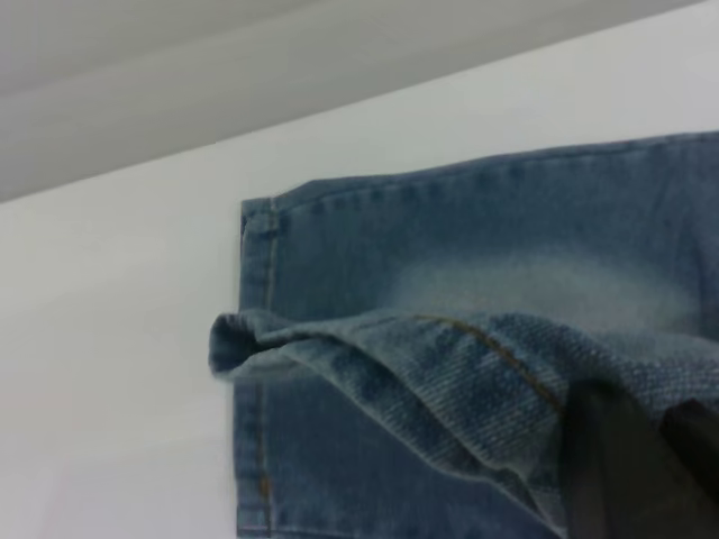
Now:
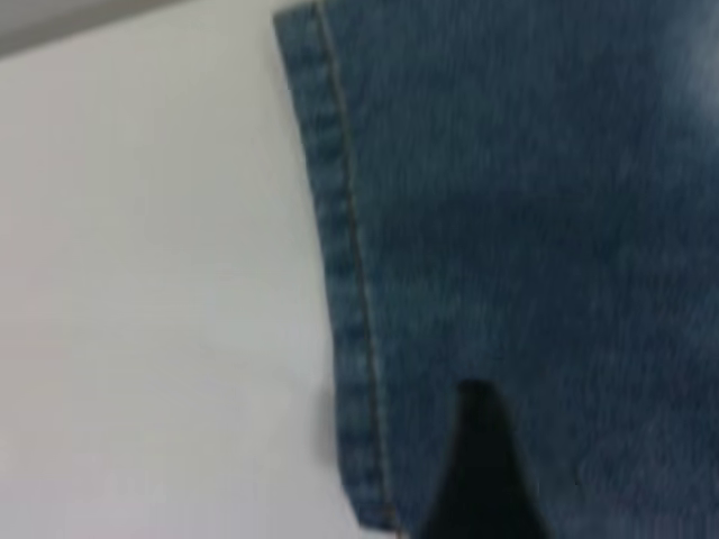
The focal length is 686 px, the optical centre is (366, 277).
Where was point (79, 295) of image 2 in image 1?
[14, 351]
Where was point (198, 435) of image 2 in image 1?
[93, 432]
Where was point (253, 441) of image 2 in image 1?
[132, 431]
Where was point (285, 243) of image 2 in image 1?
[158, 307]
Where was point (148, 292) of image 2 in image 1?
[64, 344]
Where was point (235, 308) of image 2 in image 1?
[123, 348]
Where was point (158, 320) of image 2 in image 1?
[70, 361]
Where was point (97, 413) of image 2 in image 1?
[20, 426]
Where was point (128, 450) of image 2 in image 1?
[42, 448]
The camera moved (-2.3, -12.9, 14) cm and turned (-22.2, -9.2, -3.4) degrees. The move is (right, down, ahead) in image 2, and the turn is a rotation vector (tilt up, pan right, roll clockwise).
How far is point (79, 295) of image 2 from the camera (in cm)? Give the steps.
In image 1: (14, 351)
Lens distortion: small
Without the rotation = (14, 351) rotated by (22.2, 9.2, 3.4) degrees = (138, 66)
Shift in y = 66 - 295 = -229 px
Pixels from centre = 66 - 277 = -211 px
Depth = (focal length * move down - pixels from centre * move ahead) / shift = (686 * (-12.9) - (-211) * 14) / (-229) = (-8849.4 - (-2954)) / (-229) = -5895.4 / (-229) = 25.7 cm
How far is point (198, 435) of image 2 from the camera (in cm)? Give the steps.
In image 1: (93, 432)
Lens distortion: small
Without the rotation = (93, 432) rotated by (22.2, 9.2, 3.4) degrees = (216, 149)
Shift in y = 149 - 435 = -286 px
Pixels from centre = 149 - 277 = -128 px
Depth = (focal length * move down - pixels from centre * move ahead) / shift = (686 * (-12.9) - (-128) * 14) / (-286) = (-8849.4 - (-1792)) / (-286) = -7057.4 / (-286) = 24.7 cm
